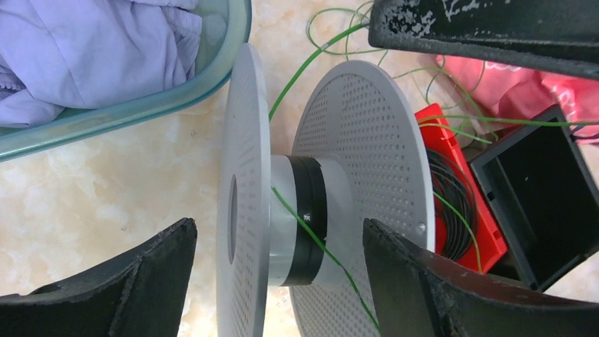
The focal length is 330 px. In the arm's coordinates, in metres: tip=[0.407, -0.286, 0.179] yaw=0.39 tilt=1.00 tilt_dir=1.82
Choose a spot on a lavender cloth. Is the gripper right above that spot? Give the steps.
Lavender cloth: pixel (46, 55)
Where the gripper would land: (268, 227)
Offset right in the image: about -0.142 m
Offset up in the image: about 0.116 m
Image right, in the arm's axes = (cos(yaw), sin(yaw)) = (cos(0.39), sin(0.39)) = (0.925, 0.380)
Image up, in the arm's axes = (-sin(yaw), cos(yaw)) = (-0.380, 0.925)
Move = offset right * image right + offset up * image up = -0.142 * (0.925, 0.380) + 0.116 * (-0.380, 0.925) = (-0.175, 0.053) m
Target = tip + move = (0.407, -0.286) + (-0.175, 0.053) = (0.232, -0.233) m
Length of the move = sqrt((-0.175)^2 + 0.053^2) = 0.183 m
Lined up (within 0.02 m)? 0.183 >= 0.02, so no
